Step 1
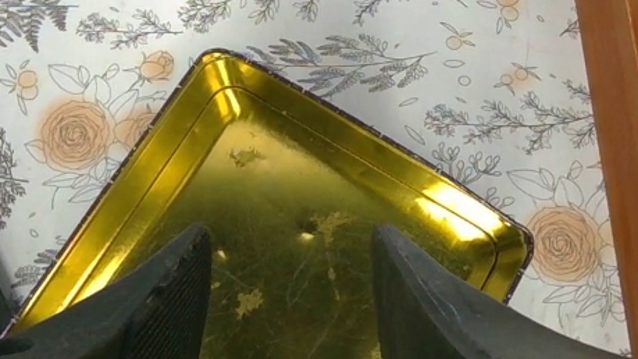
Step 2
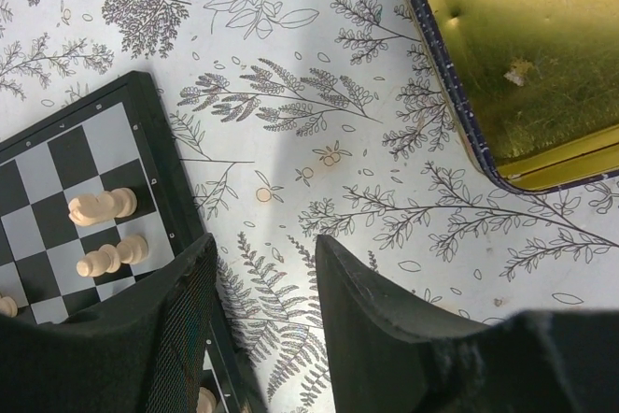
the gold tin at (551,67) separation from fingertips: 136 mm
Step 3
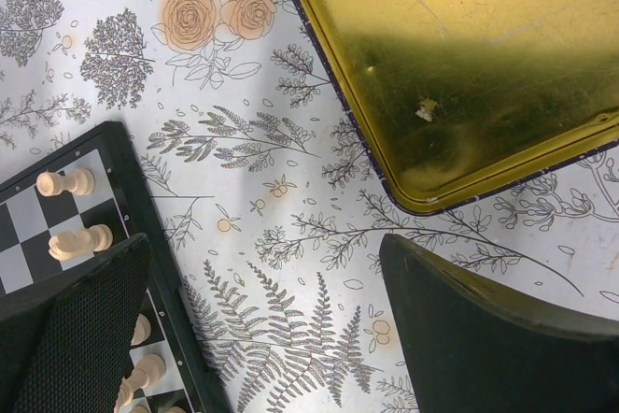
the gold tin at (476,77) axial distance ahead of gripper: 80 mm
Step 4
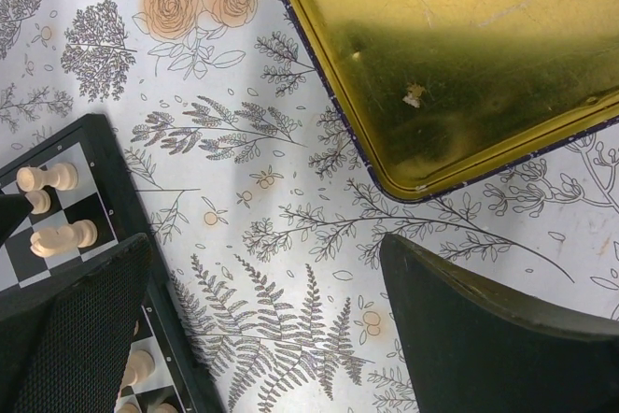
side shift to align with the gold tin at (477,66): 95 mm to the right
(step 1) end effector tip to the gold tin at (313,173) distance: 163 mm
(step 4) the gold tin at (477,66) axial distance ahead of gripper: 78 mm
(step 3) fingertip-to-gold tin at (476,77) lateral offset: 97 mm to the right
